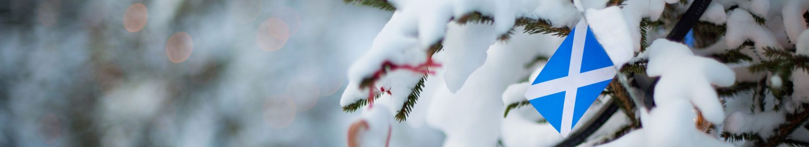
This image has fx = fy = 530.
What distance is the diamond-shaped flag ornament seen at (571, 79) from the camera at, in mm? 379
